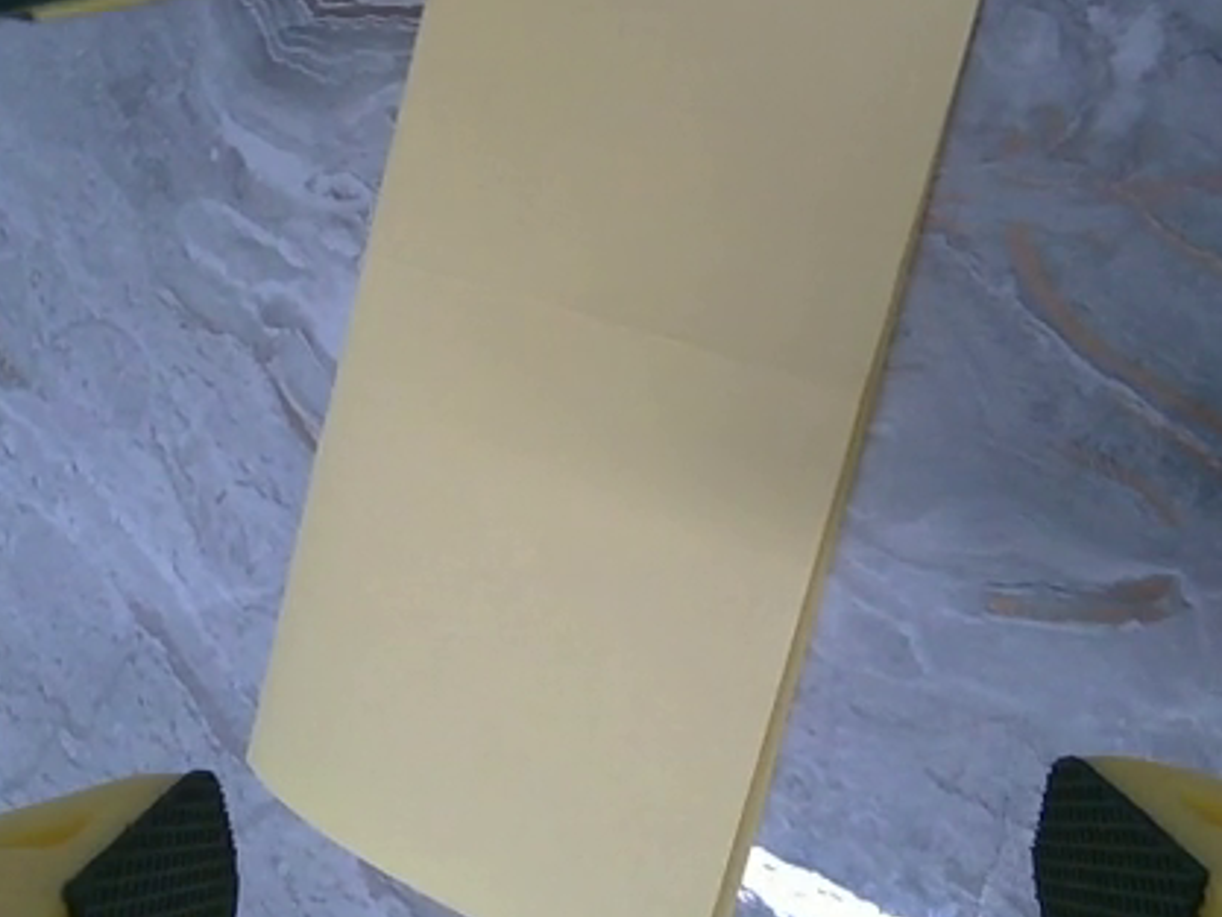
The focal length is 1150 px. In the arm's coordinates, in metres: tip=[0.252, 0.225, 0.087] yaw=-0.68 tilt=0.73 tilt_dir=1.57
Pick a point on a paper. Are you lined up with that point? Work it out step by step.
Paper: pixel (649, 332)
Spot straight below the gripper: (897, 690)
Offset right in the image ~ -0.036 m
Offset up in the image ~ 0.053 m
Image right, in the arm's axes = (cos(yaw), sin(yaw)) = (cos(-0.68), sin(-0.68)) = (0.778, -0.629)
Image up, in the arm's axes = (-sin(yaw), cos(yaw)) = (0.629, 0.778)
Move = offset right * image right + offset up * image up = -0.036 * (0.778, -0.629) + 0.053 * (0.629, 0.778) = (0.005, 0.064) m
Goal = tip + move = (0.252, 0.225) + (0.005, 0.064) = (0.257, 0.289) m
Length of the move = sqrt(0.005**2 + 0.064**2) = 0.064 m
Lined up (within 0.02 m)? 0.064 >= 0.02, so no
